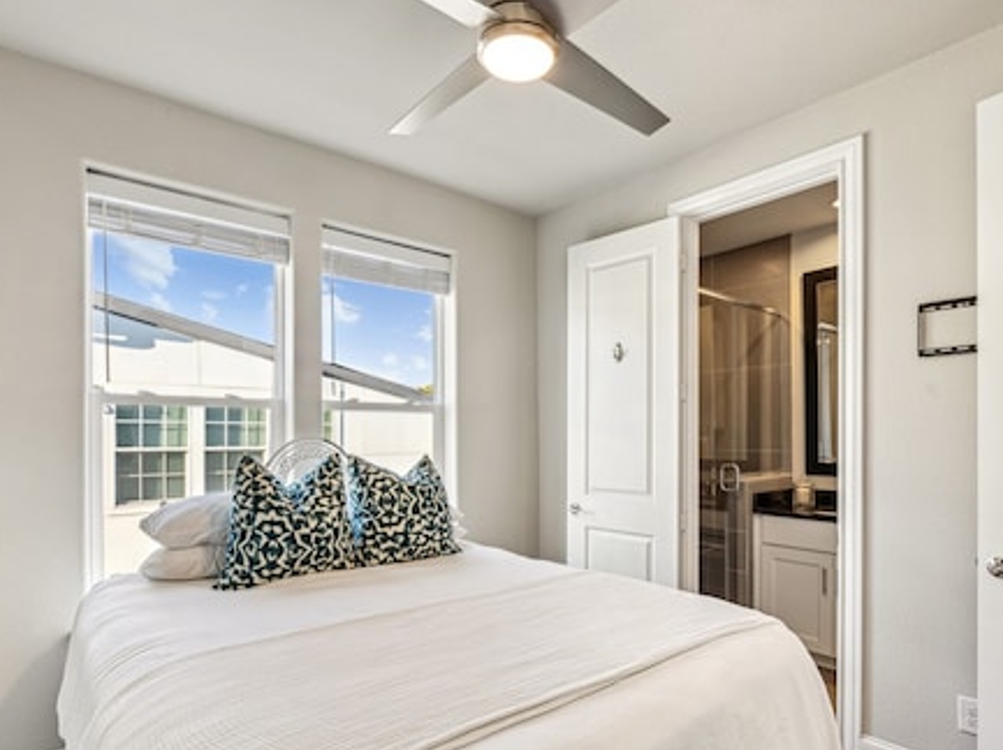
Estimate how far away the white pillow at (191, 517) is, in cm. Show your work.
Edges: (140, 526), (230, 518)
Actual size ≈ 31.5 cm
Size in the image = √((230 − 140)² + (526 − 518)²) = 90 px
Focal length ≈ 630 px
Distance = focal length × actual size / size in the image = 630 × 31.5 / 90 = 220.5 cm
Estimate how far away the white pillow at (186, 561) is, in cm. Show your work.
Edges: (139, 566), (223, 561)
Actual size ≈ 28.5 cm
Size in the image = √((223 − 139)² + (566 − 561)²) = 84 px
Distance = focal length × actual size / size in the image = 630 × 28.5 / 84 = 213.8 cm
